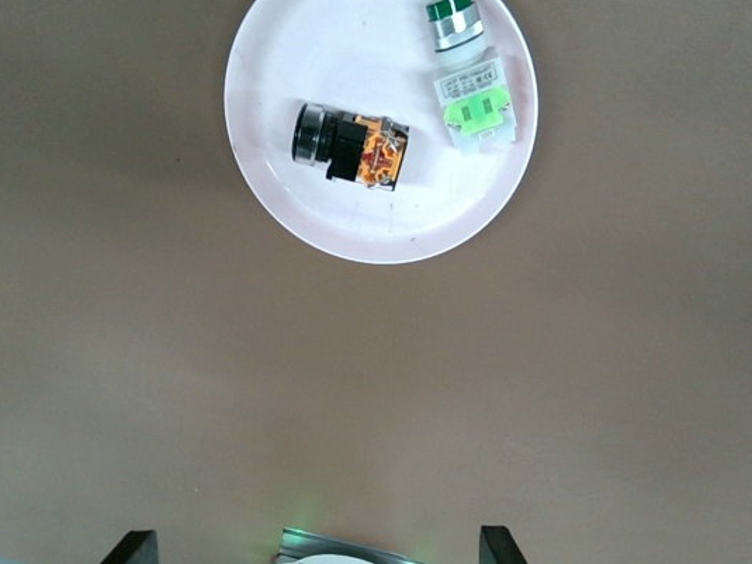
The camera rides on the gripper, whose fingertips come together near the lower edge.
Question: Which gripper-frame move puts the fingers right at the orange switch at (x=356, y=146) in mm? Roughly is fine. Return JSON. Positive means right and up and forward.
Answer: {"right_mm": 9, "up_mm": 158, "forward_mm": 171}

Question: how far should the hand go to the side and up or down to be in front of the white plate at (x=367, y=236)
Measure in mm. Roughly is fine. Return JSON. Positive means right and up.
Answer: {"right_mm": 17, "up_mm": 110}

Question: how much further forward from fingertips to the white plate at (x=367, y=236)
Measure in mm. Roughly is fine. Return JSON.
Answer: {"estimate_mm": 231}

